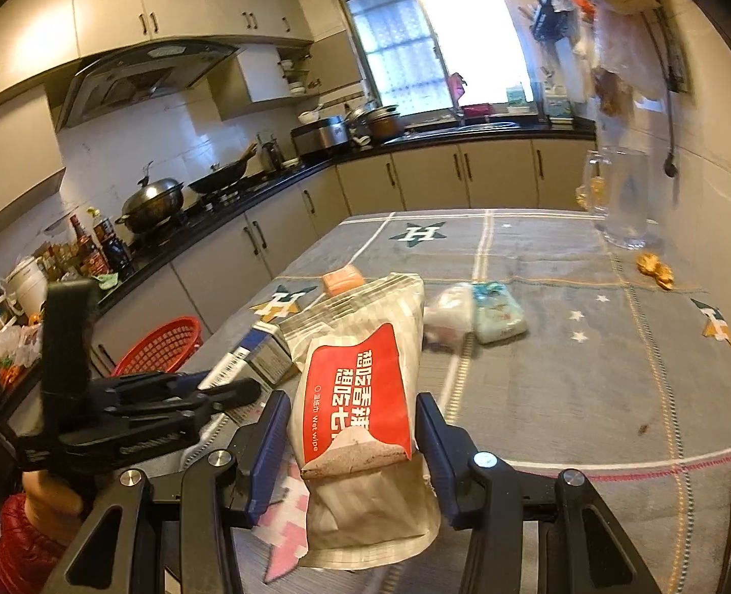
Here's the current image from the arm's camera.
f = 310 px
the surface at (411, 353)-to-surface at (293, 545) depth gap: 0.05 m
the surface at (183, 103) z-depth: 1.29 m
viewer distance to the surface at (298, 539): 0.16 m
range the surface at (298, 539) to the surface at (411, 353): 0.17 m
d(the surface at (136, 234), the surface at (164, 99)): 0.83 m
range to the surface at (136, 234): 1.09 m
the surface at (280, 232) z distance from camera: 1.36 m
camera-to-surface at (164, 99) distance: 1.18 m
